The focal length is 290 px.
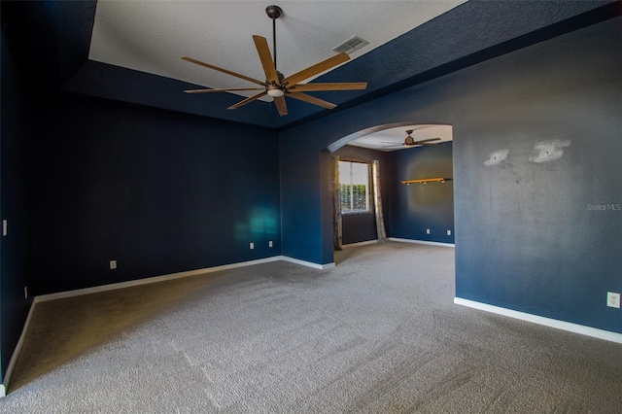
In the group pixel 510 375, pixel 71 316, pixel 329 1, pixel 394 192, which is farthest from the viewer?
pixel 394 192

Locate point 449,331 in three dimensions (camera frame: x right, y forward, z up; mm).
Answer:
(1286, 2678, -1160)

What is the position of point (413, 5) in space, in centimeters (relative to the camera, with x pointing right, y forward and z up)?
(98, 275, 192)

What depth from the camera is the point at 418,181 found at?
8.23 metres

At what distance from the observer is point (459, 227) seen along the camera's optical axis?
338 cm

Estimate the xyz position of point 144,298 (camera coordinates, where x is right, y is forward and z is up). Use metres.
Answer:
(-2.18, 3.77, -1.20)

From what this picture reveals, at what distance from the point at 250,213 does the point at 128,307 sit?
2.65 m

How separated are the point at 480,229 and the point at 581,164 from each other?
1041 millimetres

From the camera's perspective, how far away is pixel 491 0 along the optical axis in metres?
2.59

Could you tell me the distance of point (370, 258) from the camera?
6152mm

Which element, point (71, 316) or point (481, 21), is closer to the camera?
point (481, 21)

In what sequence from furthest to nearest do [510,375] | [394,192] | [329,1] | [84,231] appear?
1. [394,192]
2. [84,231]
3. [329,1]
4. [510,375]

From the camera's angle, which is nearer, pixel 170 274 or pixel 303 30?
pixel 303 30

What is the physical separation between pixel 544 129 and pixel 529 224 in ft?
3.04

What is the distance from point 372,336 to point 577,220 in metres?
2.12

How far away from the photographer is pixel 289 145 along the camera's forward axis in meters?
5.90

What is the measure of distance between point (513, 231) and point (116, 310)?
4.49 metres

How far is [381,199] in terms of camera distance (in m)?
8.67

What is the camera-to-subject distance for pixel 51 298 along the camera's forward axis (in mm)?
3770

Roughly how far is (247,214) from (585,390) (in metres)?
4.93

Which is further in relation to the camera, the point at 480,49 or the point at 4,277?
the point at 480,49

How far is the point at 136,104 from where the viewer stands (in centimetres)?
415

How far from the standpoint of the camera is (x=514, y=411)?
1.67 metres
